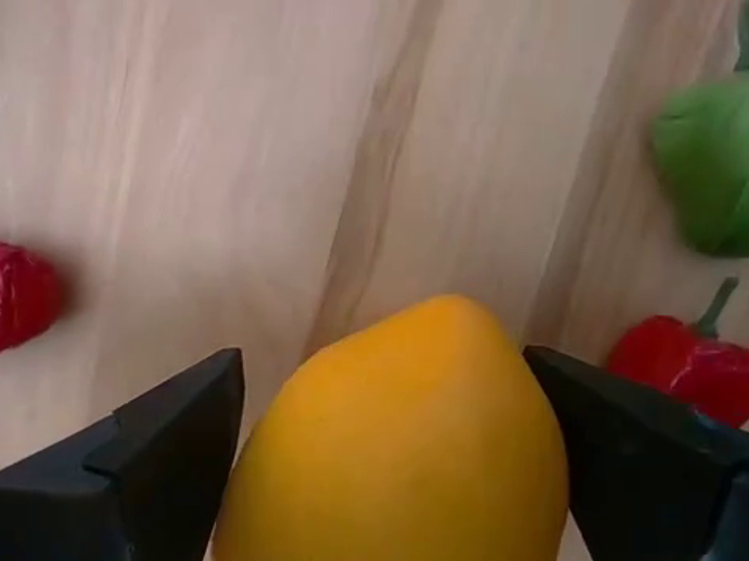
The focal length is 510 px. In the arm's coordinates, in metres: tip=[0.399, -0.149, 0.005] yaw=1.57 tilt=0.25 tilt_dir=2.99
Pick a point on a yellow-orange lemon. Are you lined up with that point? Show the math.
Yellow-orange lemon: at (409, 426)
Spot straight below the gripper: (381, 378)
Gap right in the picture ≈ 0.000 m
Gap up in the picture ≈ 0.004 m
Picture right, in the arm's axes = (cos(yaw), sin(yaw)) = (cos(1.57), sin(1.57)) = (0.001, 1.000)
Picture up, in the arm's axes = (-sin(yaw), cos(yaw)) = (-1.000, 0.001)
Move = gap right × picture right + gap up × picture up = 0.000 × (0.001, 1.000) + 0.004 × (-1.000, 0.001) = (-0.004, 0.000) m
New position = tip + move = (0.399, -0.149) + (-0.004, 0.000) = (0.395, -0.149) m
Distance to move = √((-0.004)² + 0.000²) = 0.004 m
Lined up (within 0.02 m)? 0.004 < 0.02, so yes
